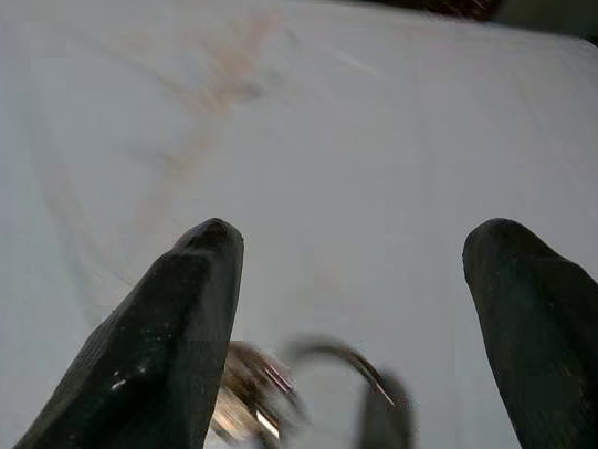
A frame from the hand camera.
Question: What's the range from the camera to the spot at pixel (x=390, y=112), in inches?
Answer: Looking through the camera, the spot at pixel (x=390, y=112) is about 10.1 inches away.

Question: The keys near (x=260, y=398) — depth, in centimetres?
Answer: From where the picture was taken, the keys near (x=260, y=398) is about 11.8 centimetres away.

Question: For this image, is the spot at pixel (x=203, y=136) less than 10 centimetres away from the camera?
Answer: No

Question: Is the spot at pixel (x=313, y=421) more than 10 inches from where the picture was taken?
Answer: No

